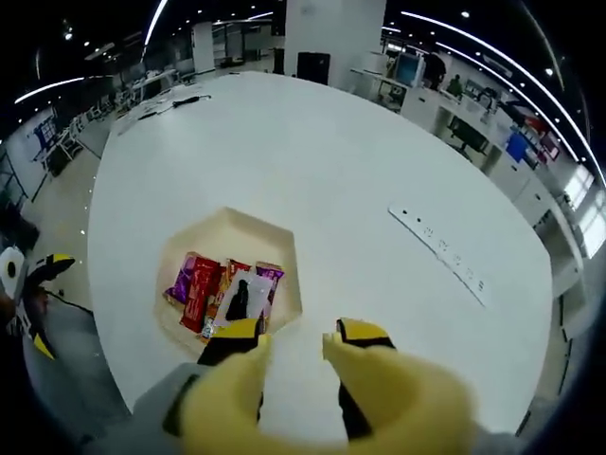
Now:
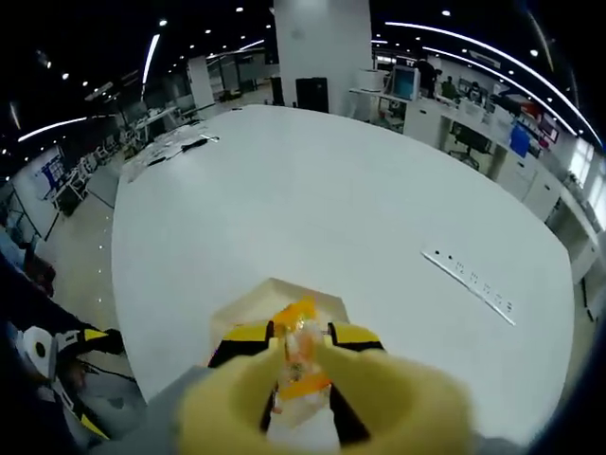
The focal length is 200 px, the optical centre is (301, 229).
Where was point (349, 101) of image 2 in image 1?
[350, 81]
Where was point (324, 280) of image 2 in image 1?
[282, 219]
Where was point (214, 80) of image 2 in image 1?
[217, 46]
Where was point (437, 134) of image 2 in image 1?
[434, 123]
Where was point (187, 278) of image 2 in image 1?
[157, 212]
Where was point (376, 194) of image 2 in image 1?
[350, 154]
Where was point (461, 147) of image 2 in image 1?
[457, 141]
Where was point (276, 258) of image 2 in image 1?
[240, 196]
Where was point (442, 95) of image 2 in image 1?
[446, 90]
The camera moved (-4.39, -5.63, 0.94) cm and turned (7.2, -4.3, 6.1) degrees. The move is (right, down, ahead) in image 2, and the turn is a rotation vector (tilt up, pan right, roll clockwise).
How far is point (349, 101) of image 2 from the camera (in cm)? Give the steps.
Same point in image 1: (350, 81)
Lens distortion: too large to triangulate
Depth ≈ 221.2 cm
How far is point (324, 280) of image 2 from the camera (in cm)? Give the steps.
Same point in image 1: (282, 219)
Lens distortion: small
Without the rotation = (282, 219) rotated by (-7.2, 4.3, -6.1) degrees = (297, 245)
Disparity in y = 245 − 280 = -35 px
Pixels from centre = 245 − 229 = 16 px
Depth = (focal length × move down − pixels from centre × move ahead) / disparity = (200 × (-5.63) − 16 × 0.94) / (-35) = (-1126 − 15.04) / (-35) = -1141.04 / (-35) = 32.6 cm
